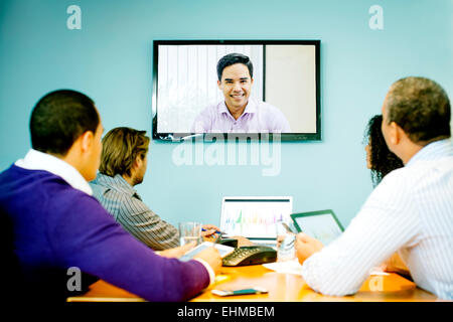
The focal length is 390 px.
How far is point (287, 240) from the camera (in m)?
1.550
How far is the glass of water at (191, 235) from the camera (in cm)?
138.9
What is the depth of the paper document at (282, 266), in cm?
146.8
